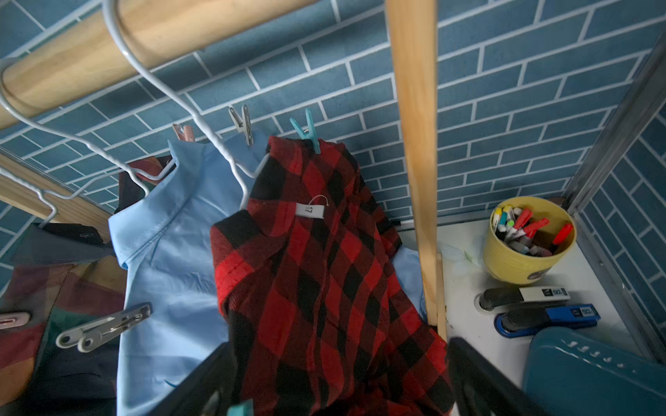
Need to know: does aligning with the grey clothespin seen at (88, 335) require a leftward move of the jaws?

yes

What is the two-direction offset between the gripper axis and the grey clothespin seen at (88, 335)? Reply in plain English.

In the gripper's own frame, pointing the fingers straight at the grey clothespin seen at (88, 335) calls for a shift of 18.6 centimeters left and 6.6 centimeters down.

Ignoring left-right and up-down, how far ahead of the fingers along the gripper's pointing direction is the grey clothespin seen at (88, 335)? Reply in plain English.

Measured along the approach axis, the fingertips are short of the grey clothespin seen at (88, 335) by 5.4 centimeters.

